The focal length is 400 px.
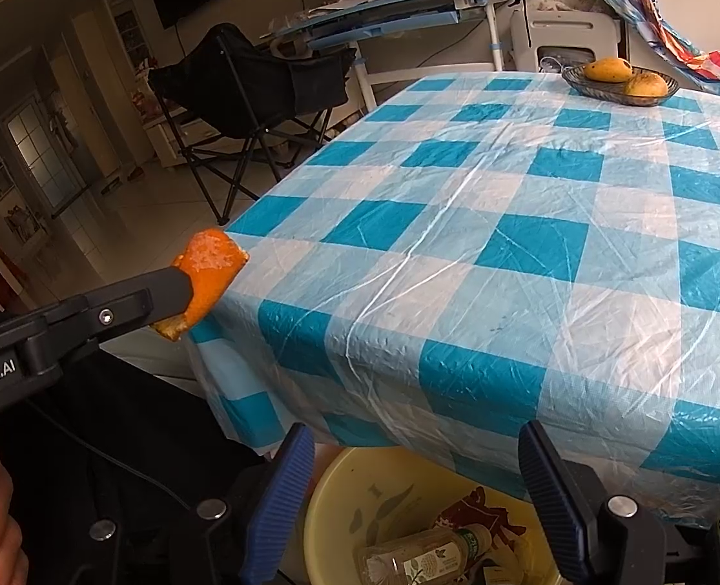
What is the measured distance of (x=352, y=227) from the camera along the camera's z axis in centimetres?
27.0

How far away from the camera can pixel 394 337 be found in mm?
183

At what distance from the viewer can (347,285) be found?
22.1cm

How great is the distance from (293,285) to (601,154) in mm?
254

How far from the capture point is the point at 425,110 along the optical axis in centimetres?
43.0

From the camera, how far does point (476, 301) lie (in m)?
0.183

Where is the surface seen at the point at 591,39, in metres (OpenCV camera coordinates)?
(0.681, -0.830, 0.906)

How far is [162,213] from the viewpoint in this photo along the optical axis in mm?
2019

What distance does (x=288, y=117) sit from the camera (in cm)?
110.2

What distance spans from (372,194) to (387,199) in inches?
0.73

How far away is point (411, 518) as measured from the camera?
439 mm

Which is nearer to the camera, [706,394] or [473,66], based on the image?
[706,394]

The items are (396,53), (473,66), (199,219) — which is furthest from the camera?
(199,219)

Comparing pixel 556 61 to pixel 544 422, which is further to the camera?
pixel 556 61

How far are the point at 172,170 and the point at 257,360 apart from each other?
2.877 meters

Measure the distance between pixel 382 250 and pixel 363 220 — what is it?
0.044 metres

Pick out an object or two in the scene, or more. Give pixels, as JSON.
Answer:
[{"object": "clear plastic bottle", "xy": [417, 564]}]

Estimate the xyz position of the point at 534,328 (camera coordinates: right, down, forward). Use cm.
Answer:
(7.5, 1.5, 16.0)
